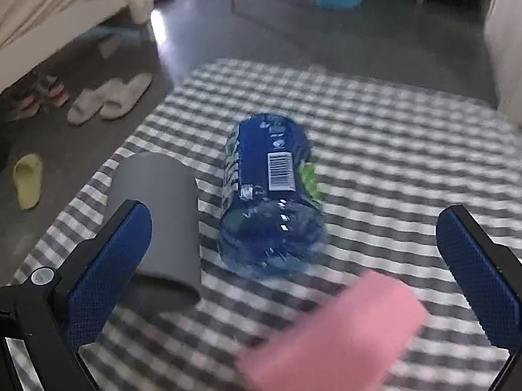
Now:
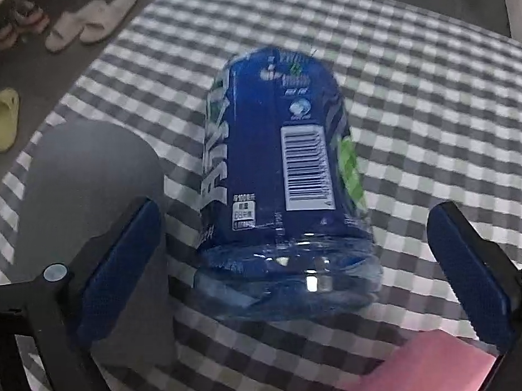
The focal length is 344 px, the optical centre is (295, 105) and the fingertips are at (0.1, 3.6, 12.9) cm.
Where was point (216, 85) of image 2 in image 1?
[230, 137]
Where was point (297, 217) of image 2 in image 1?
[275, 193]
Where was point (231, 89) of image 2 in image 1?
[240, 134]
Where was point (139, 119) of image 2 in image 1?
[177, 162]
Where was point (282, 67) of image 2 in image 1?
[269, 122]
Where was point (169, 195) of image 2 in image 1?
[200, 209]
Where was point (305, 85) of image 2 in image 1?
[282, 132]
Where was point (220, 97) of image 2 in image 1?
[233, 141]
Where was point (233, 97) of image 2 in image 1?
[241, 139]
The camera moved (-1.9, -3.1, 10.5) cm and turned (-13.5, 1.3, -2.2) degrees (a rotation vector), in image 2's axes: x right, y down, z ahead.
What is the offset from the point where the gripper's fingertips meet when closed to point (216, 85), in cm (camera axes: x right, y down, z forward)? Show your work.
In image 1: (230, 137)
Lens distortion: small
With the camera's turn undone = (230, 137) rotated by (13.5, -1.3, 2.2) degrees = (222, 53)
Shift in y = 53 − 85 = -32 px
Pixels from centre = 53 − 105 = -52 px
Depth = (focal length × move down − pixels from centre × move ahead) ÷ shift = (344 × (-3.1) − (-52) × 10.5) ÷ (-32) = (-1066.4 − (-546)) ÷ (-32) = -520.4 ÷ (-32) = 16.3 cm
Right of the camera = (x − centre x) × depth ÷ focal length = (216 − 295) × 16.3 ÷ 344 = -3.7 cm
Down from the camera = (y − centre y) × depth ÷ focal length = (85 − 105) × 16.3 ÷ 344 = -0.9 cm
From the fingertips = (right, down, depth) − fingertips = (-3.7, -0.9, 16.3) − (0.1, 3.6, 12.9) = (-3.8, -4.5, 3.4) cm
Would closing now pinch that exact spot? no
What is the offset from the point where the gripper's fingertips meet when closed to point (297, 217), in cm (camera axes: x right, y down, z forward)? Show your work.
In image 1: (275, 193)
Lens distortion: small
With the camera's turn undone = (275, 193) rotated by (13.5, -1.3, 2.2) degrees = (266, 109)
Shift in y = 109 − 217 = -108 px
Pixels from centre = 109 − 105 = 4 px
Depth = (focal length × move down − pixels from centre × move ahead) ÷ shift = (344 × (-3.1) − 4 × 10.5) ÷ (-108) = (-1066.4 − 42) ÷ (-108) = -1108.4 ÷ (-108) = 10.3 cm
Right of the camera ≈ 0.1 cm
Down from the camera ≈ 3.5 cm
From the fingertips = (right, down, depth) − fingertips = (0.1, 3.5, 10.3) − (0.1, 3.6, 12.9) = (0.0, -0.1, -2.6) cm
Would closing now pinch that exact spot? yes
